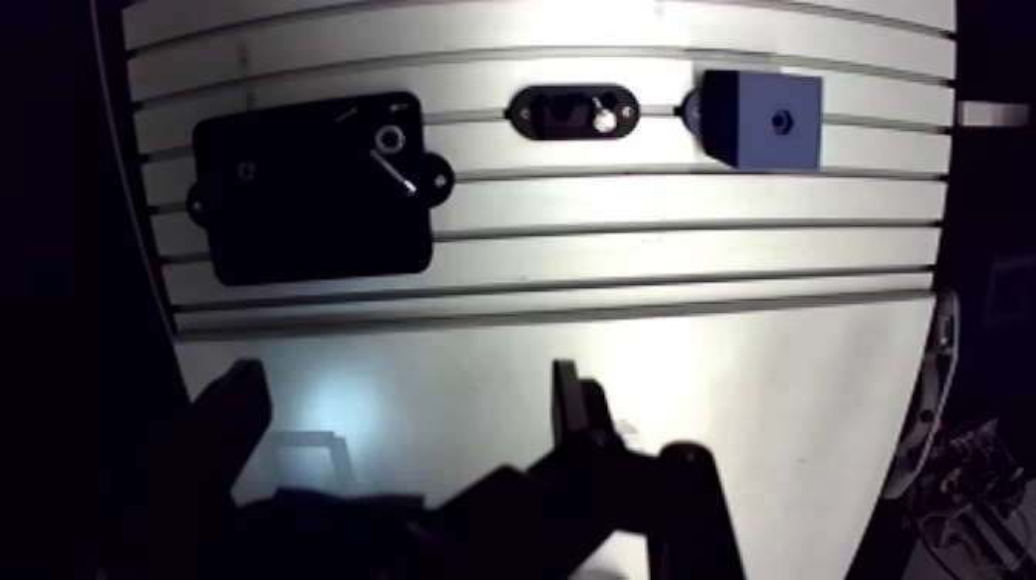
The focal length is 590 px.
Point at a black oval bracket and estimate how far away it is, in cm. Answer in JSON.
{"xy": [566, 111], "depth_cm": 43.6}
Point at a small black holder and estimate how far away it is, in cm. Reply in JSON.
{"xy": [318, 188], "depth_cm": 46.3}
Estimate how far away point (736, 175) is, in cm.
48.0
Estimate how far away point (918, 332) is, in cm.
53.5
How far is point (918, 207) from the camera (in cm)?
49.3
